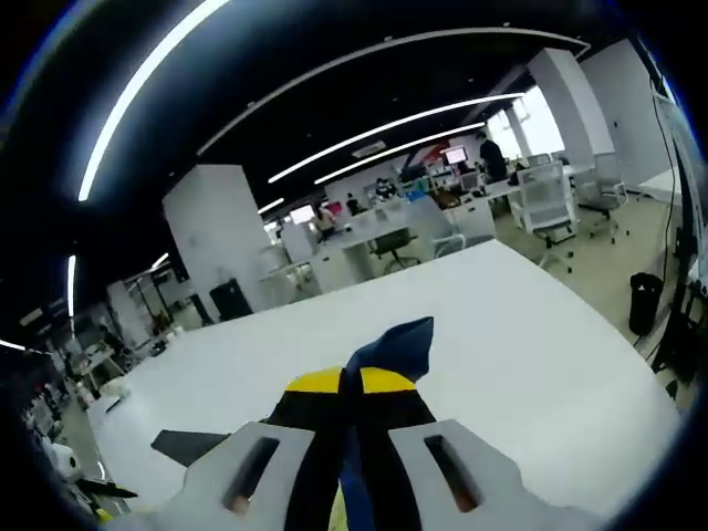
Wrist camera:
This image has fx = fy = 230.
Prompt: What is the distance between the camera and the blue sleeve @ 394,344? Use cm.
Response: 11.7 centimetres

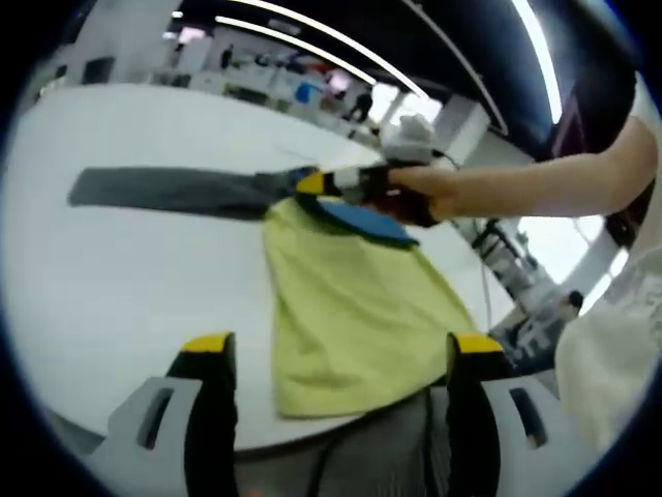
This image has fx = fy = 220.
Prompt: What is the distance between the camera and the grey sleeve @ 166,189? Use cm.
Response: 21.7 centimetres

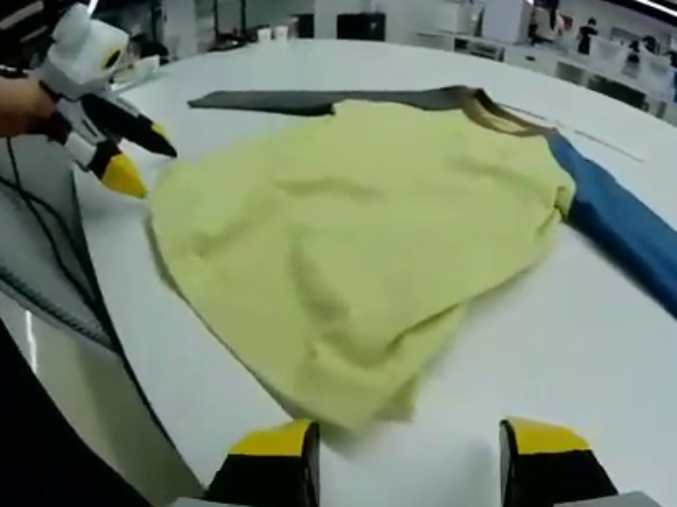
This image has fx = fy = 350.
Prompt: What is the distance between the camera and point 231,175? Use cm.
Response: 29.1 centimetres

